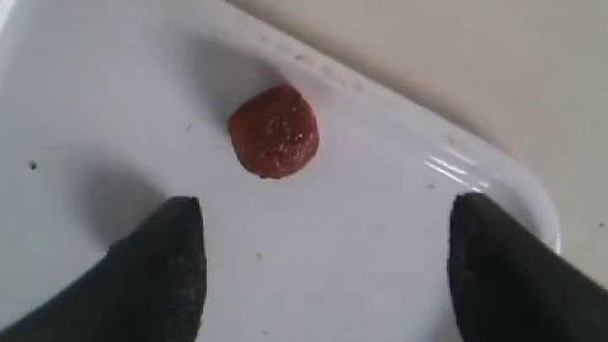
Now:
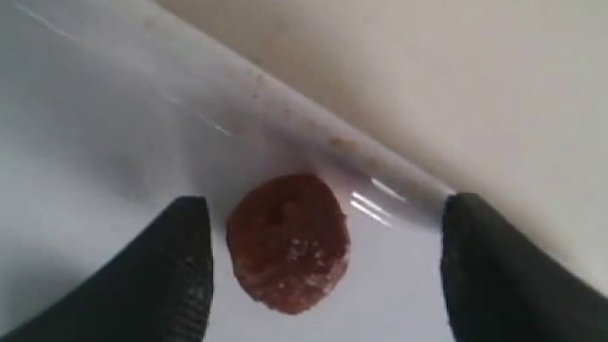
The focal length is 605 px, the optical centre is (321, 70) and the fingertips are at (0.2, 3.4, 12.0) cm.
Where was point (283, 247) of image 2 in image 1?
[270, 135]
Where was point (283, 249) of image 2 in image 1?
[270, 137]
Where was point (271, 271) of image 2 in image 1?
[262, 152]
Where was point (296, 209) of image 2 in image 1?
[278, 110]
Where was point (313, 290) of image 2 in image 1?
[293, 161]
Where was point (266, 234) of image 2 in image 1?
[258, 128]
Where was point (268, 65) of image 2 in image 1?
[249, 8]
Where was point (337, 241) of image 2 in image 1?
[309, 127]
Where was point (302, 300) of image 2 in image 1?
[285, 169]
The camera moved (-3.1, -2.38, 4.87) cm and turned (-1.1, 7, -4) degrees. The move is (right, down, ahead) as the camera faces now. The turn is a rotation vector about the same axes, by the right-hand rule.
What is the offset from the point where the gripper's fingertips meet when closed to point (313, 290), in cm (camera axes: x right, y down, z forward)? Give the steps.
Match in image 1: (293, 161)
Lens distortion: small
With the camera's turn undone = (293, 161) rotated by (1.1, -7, 4) degrees = (212, 146)
Parallax in y = 146 - 290 = -144 px
Pixels from centre = 146 - 70 = 76 px
Depth = (focal length * move down - pixels from centre * move ahead) / parallax = (605 * (-2.38) - 76 * 4.87) / (-144) = (-1439.9 - 370.12) / (-144) = -1810.02 / (-144) = 12.6 cm
Right of the camera = (x - centre x) * depth / focal length = (313 - 321) * 12.6 / 605 = -0.2 cm
Down from the camera = (y - centre y) * depth / focal length = (290 - 70) * 12.6 / 605 = 4.6 cm
Offset = (right, down, depth) - fingertips = (-0.2, 4.6, 12.6) - (0.2, 3.4, 12.0) = (-0.4, 1.2, 0.6) cm
Is that point where the fingertips would close? maybe
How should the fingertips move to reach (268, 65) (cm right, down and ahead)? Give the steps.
Match in image 1: (249, 8)
Lens distortion: small
With the camera's turn undone = (249, 8) rotated by (1.1, -7, 4) degrees = (177, -13)
Parallax in x = 177 - 268 = -91 px
Pixels from centre = 177 - 321 = -144 px
Depth = (focal length * move right - pixels from centre * move ahead) / parallax = (605 * (-3.1) - (-144) * 4.87) / (-91) = (-1875.5 - (-701.28)) / (-91) = -1174.22 / (-91) = 12.9 cm
Right of the camera = (x - centre x) * depth / focal length = (268 - 321) * 12.9 / 605 = -1.1 cm
Down from the camera = (y - centre y) * depth / focal length = (65 - 70) * 12.9 / 605 = -0.1 cm
Offset = (right, down, depth) - fingertips = (-1.1, -0.1, 12.9) - (0.2, 3.4, 12.0) = (-1.3, -3.5, 0.9) cm
Is that point where the fingertips would close? no
